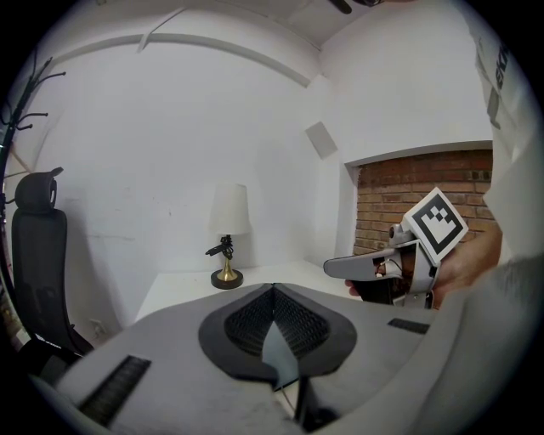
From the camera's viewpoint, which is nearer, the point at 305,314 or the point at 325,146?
the point at 305,314

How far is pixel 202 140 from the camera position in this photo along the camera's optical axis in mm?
505

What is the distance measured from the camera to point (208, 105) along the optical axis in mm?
495

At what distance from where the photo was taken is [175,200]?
0.467 metres

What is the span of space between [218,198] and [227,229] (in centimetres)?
11.5

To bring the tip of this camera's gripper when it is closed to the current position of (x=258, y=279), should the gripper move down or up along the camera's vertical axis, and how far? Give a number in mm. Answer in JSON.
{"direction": "down", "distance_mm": 224}

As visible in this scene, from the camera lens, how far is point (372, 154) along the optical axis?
1.954 ft

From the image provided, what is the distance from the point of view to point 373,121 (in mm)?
560

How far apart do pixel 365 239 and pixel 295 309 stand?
2.992ft

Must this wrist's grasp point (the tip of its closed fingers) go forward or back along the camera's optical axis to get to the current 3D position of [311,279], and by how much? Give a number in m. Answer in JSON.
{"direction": "forward", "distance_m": 0.447}

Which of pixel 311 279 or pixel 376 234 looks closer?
pixel 311 279

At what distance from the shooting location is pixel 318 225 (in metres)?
0.867

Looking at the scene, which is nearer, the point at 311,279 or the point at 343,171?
the point at 311,279

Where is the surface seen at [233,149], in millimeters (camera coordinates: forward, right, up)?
(578, -194, 334)

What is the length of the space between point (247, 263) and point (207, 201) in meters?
0.364

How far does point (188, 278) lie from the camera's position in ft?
1.459

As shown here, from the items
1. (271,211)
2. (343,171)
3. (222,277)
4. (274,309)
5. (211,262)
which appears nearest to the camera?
(274,309)

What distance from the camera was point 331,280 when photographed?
1.762 ft

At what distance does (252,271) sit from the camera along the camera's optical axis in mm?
602

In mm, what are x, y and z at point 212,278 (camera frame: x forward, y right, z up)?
(447, -237, -242)

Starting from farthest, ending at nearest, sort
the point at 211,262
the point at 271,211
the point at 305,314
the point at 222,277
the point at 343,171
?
the point at 343,171, the point at 271,211, the point at 211,262, the point at 222,277, the point at 305,314

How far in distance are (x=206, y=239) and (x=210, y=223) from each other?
0.163 m

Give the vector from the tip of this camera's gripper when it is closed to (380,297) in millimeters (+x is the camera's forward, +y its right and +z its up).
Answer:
(24, 148, -64)

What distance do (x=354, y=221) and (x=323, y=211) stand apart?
24.7 cm

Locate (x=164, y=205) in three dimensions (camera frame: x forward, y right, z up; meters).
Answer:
(0.445, -0.454, 0.048)

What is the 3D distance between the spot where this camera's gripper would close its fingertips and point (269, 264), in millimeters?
628

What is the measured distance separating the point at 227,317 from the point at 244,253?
601 millimetres
